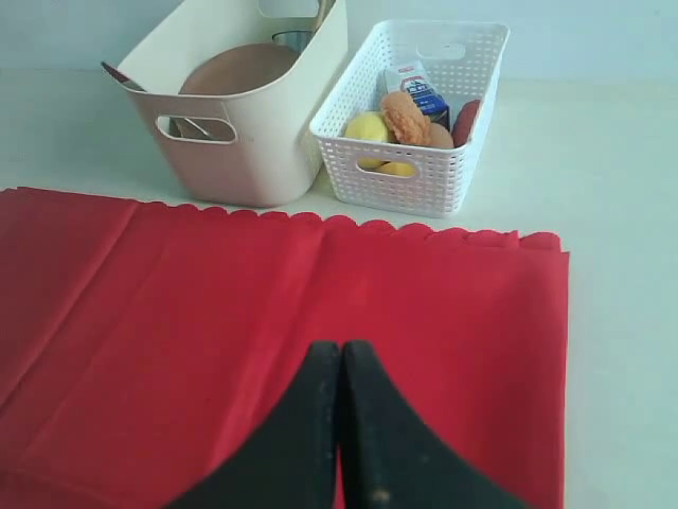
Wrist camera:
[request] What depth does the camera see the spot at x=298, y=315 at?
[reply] 44.2 cm
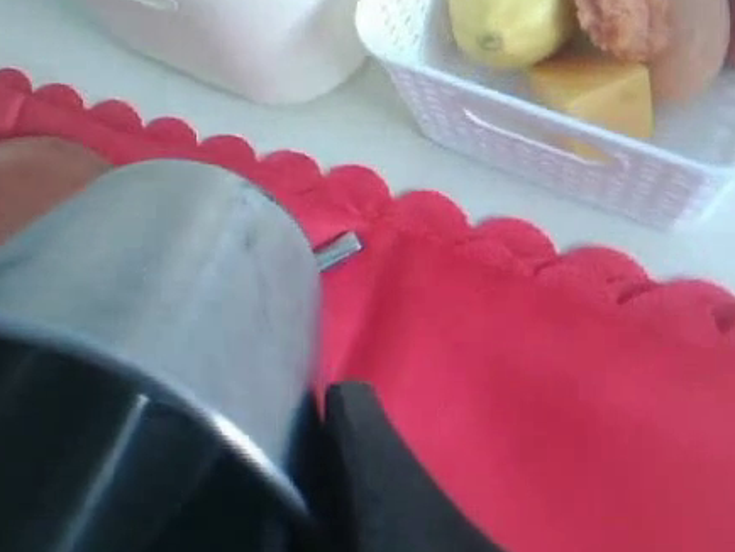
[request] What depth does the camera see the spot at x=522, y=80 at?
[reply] 36.9 cm
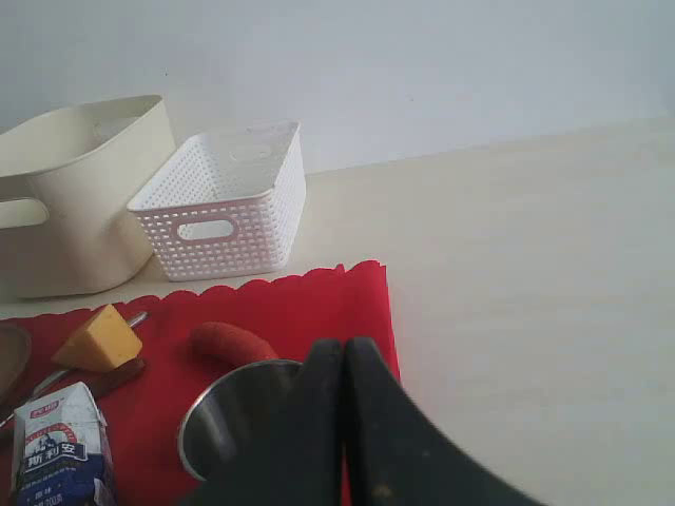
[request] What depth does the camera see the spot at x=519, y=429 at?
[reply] 32.0 cm
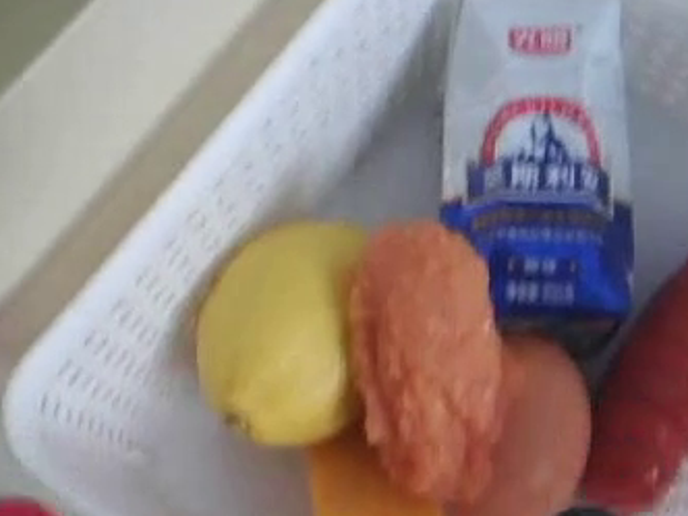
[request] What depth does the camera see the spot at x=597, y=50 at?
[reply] 28.6 cm
